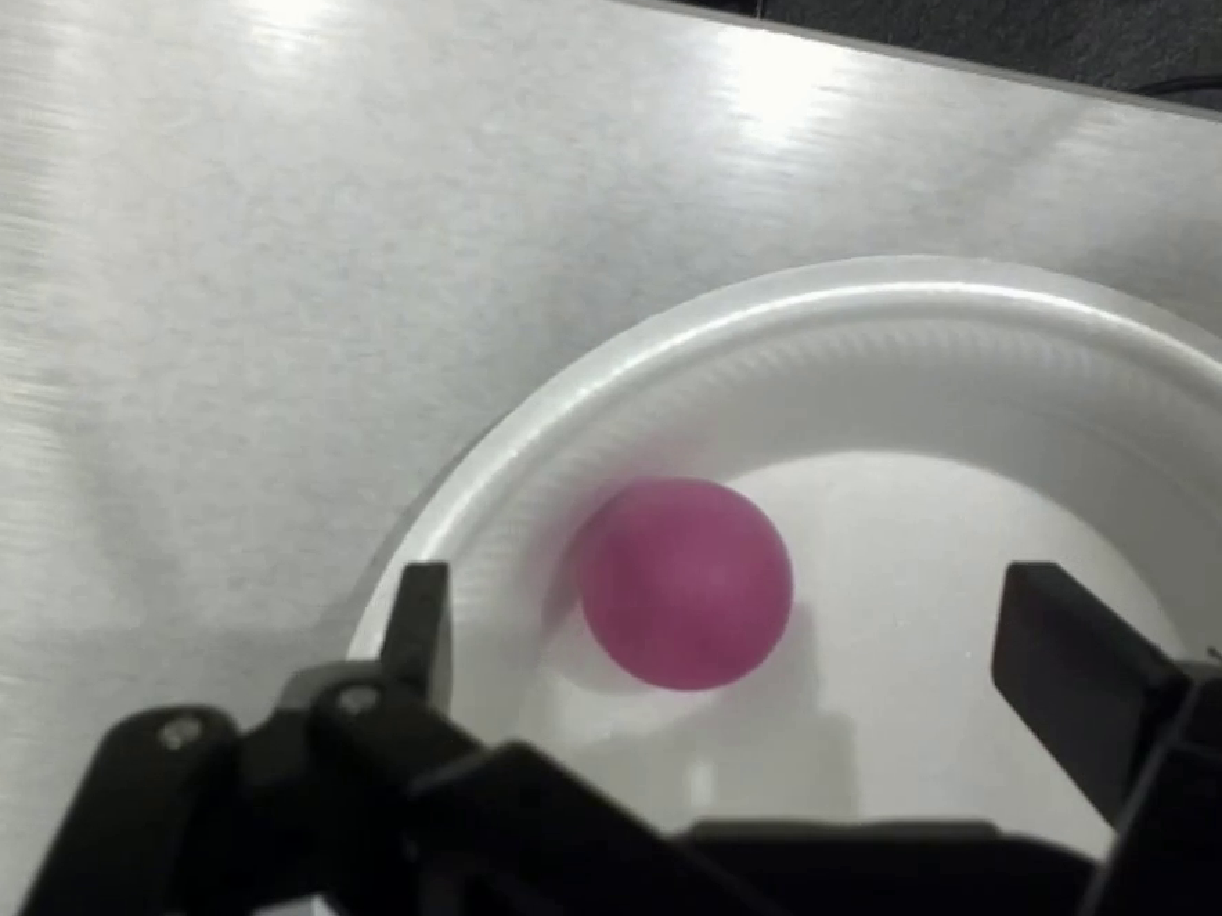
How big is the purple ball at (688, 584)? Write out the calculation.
Actual size ≈ 4.0 cm
Opposite edges: (576, 584), (792, 584)
Size in pixels = 792 − 576 = 216 px
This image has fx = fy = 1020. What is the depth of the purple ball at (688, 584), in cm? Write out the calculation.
Depth = focal length × actual size / size in pixels = 1020 × 4.0 / 216 = 18.9 cm
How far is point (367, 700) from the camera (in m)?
0.115
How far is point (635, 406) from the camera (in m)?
0.190
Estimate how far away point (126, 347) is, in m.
0.205
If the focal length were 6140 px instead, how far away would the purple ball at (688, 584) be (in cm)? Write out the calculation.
Depth = focal length × actual size / size in pixels = 6140 × 4.0 / 216 = 113.7 cm
